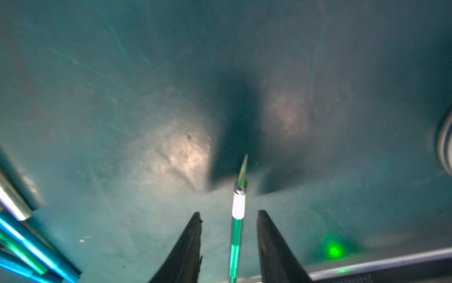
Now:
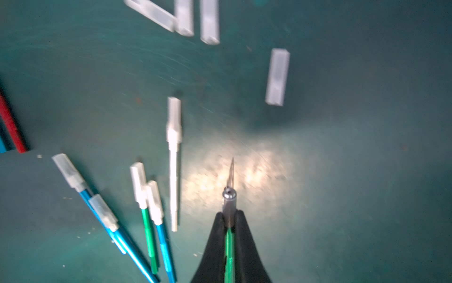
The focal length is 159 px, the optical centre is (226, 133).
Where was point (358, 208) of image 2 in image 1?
[269, 117]
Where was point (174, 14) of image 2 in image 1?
out of view
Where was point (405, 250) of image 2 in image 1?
[348, 166]
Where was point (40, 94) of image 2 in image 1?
out of view
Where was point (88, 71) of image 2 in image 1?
out of view
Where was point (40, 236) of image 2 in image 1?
out of view
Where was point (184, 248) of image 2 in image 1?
[62, 237]
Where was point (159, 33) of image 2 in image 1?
out of view
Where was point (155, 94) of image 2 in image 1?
out of view
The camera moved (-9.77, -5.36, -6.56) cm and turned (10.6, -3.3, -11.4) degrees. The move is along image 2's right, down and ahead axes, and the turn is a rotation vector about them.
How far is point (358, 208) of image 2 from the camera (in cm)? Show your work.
Match in image 1: (269, 117)
Lens distortion: small
Corrected for the turn = (269, 117) rotated by (-10.6, 3.3, 11.4) degrees = (279, 156)
Parallax in x = 279 - 358 = -79 px
Pixels from centre = 279 - 226 = 53 px
Depth = (focal length × move right - pixels from centre × move ahead) / parallax = (159 × (-9.77) - 53 × (-6.56)) / (-79) = (-1553.43 - (-347.68)) / (-79) = -1205.75 / (-79) = 15.3 cm
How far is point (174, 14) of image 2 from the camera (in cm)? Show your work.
Match in image 1: out of view, so can't triangulate
Estimated depth ≈ 13.9 cm
